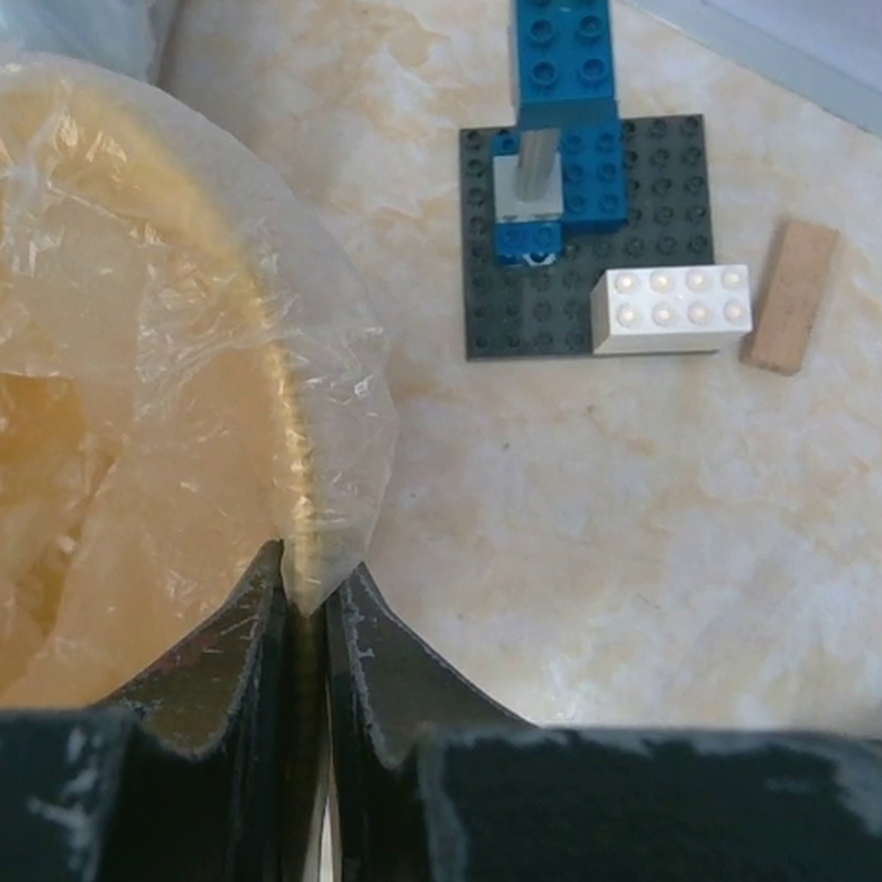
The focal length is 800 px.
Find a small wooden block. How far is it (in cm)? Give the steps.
Position in the image: (807, 243)
Edge pixels: (768, 369), (813, 225)
Size in pixels = √((813 - 768)² + (369 - 225)²) = 151 px
Actual size ≈ 7.8 cm
Depth = focal length × actual size / size in pixels = 800 × 7.8 / 151 = 41.3 cm
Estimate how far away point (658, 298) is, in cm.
36.8
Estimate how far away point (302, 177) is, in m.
0.447
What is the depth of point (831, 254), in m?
0.397
